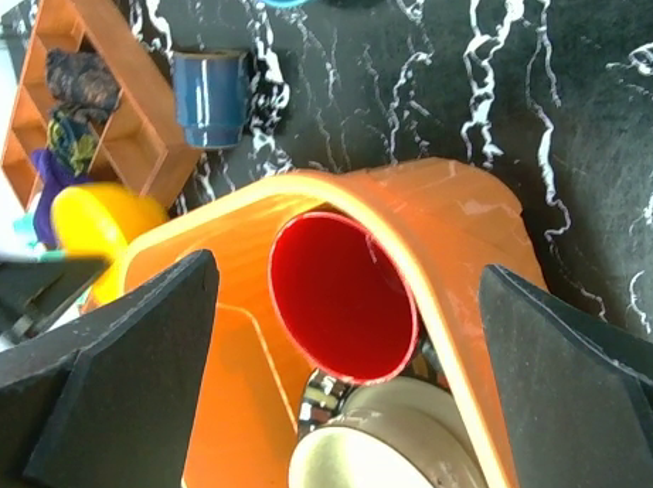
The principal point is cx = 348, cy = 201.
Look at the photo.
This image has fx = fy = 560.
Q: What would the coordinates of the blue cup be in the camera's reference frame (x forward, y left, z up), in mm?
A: (460, 116, 102)
